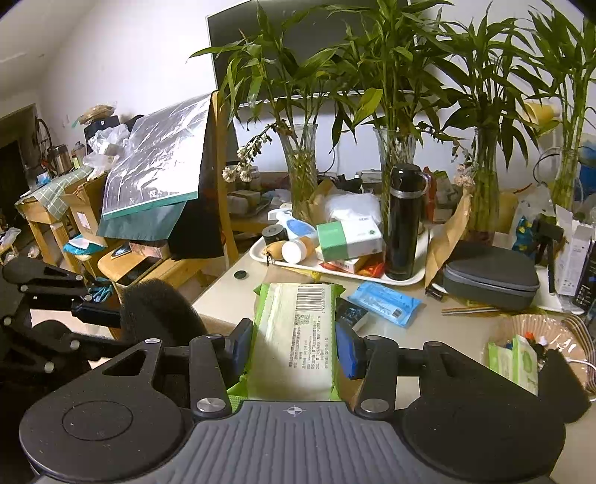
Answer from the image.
(1) What's the spatial distance between the cardboard box @ <85, 202> and the white tray @ <257, 254>?
Solution: around 0.784 m
(2) How far back from the lens is the barcode label @ <309, 296>?
Solution: around 0.145 m
(3) Determine the physical width of the barcode label @ <309, 296>.
Solution: around 0.014 m
(4) From the camera's point of view, which is nearer: the blue plastic packet @ <383, 301> or the cardboard box @ <85, 202>?
Solution: the blue plastic packet
